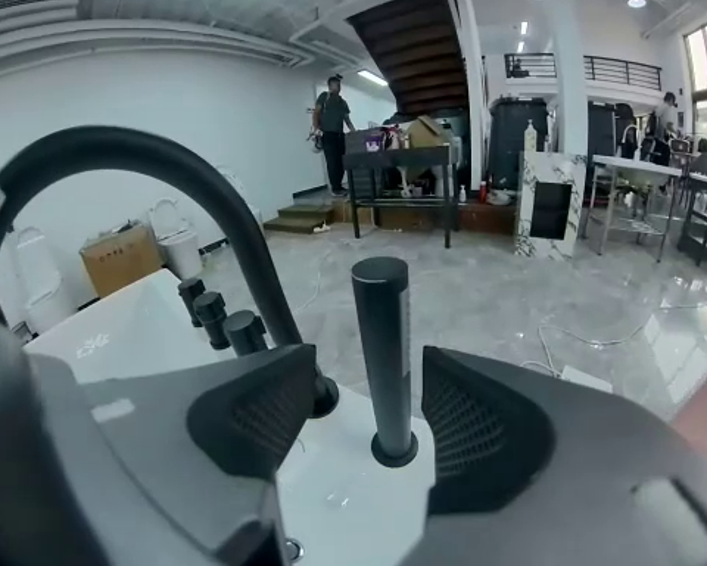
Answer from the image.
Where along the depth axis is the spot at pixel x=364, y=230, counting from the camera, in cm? Estimated at 252.8 centimetres.
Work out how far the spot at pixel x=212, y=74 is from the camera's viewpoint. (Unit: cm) Around 181.3 centimetres.
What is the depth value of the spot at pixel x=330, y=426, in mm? Maybe 231 millimetres.
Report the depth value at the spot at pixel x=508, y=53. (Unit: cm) Estimated at 335.3 centimetres.
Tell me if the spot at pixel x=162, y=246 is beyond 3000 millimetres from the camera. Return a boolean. false
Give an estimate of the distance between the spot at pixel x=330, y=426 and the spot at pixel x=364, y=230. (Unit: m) About 2.425 metres apart.
